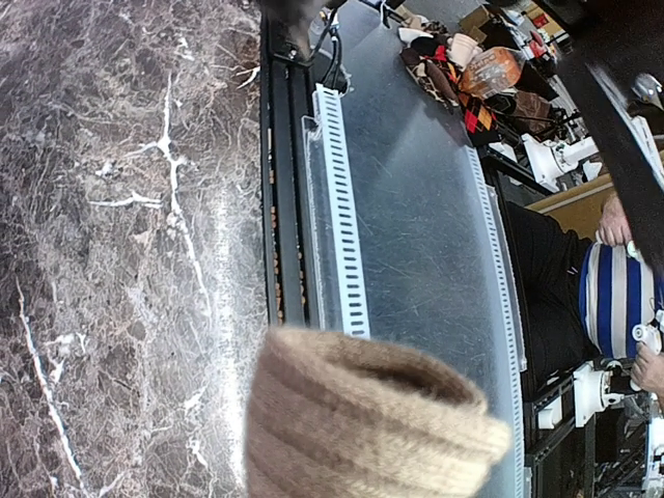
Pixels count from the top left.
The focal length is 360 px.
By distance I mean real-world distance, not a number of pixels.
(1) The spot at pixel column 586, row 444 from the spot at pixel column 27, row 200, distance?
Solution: ~143.2 inches
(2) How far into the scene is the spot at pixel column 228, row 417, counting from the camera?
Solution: ~11.7 inches
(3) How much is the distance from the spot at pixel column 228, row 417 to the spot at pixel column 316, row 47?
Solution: ~20.7 inches
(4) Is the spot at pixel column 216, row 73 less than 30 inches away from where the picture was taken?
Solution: yes
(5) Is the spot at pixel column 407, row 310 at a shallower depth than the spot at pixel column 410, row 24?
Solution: yes
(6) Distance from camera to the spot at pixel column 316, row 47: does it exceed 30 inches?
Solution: no
